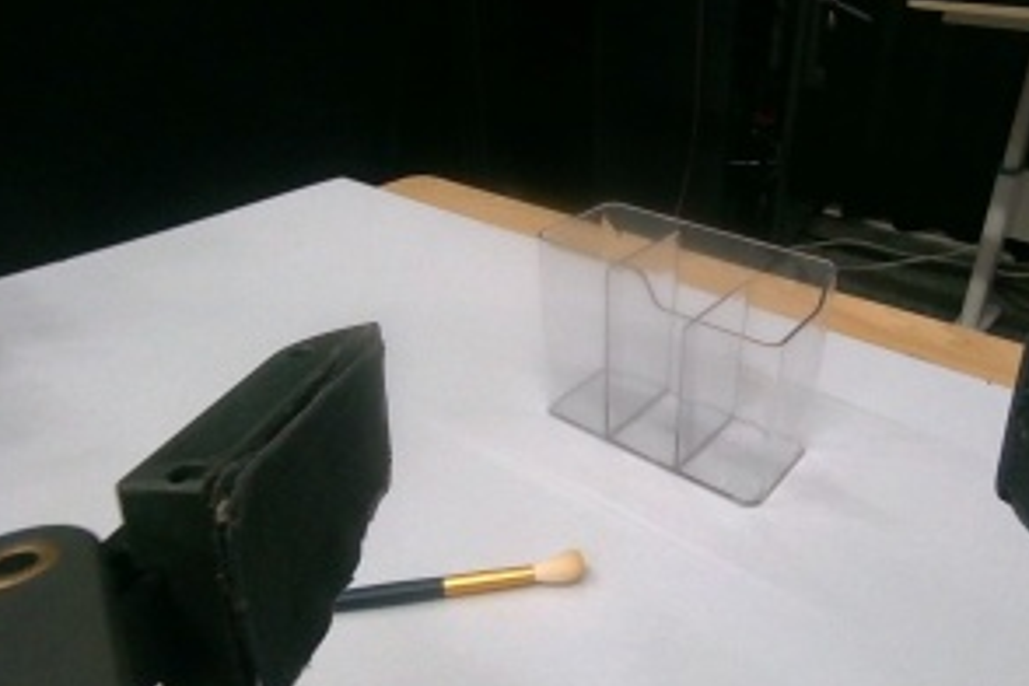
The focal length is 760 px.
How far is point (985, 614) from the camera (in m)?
0.293
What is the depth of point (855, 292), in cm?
193.6
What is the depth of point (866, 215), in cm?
232.1
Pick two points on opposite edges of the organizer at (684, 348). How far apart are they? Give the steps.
True span ≈ 11.5 cm
Edges: (640, 455), (704, 226)
Apparent span = √((704 − 640)² + (455 − 226)²) = 238 px
